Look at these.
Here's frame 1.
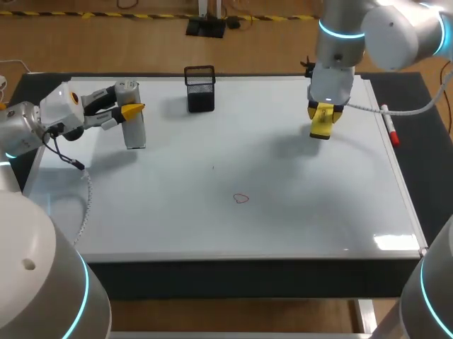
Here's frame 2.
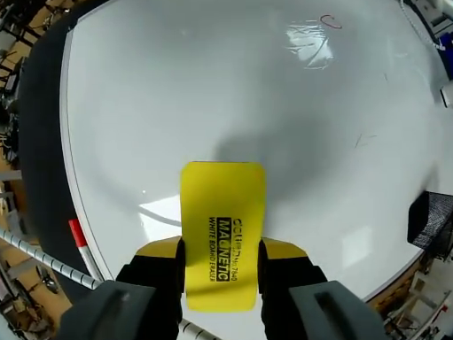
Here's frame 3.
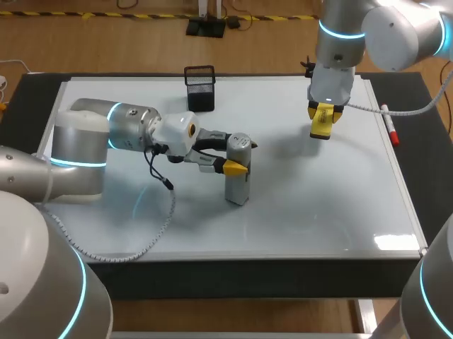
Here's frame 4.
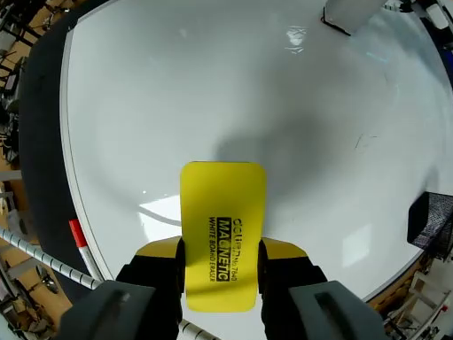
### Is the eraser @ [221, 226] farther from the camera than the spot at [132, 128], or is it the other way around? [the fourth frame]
spot at [132, 128]

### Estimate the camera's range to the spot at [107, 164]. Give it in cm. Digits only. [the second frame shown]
17.2

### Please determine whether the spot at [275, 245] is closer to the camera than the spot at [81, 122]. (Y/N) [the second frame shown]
Y

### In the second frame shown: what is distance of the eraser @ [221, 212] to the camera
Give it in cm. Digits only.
9.6

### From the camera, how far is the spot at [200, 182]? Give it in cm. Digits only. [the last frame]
9.8

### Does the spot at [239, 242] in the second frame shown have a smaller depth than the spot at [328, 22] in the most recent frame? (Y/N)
Y

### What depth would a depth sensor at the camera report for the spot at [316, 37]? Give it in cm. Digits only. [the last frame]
16.7

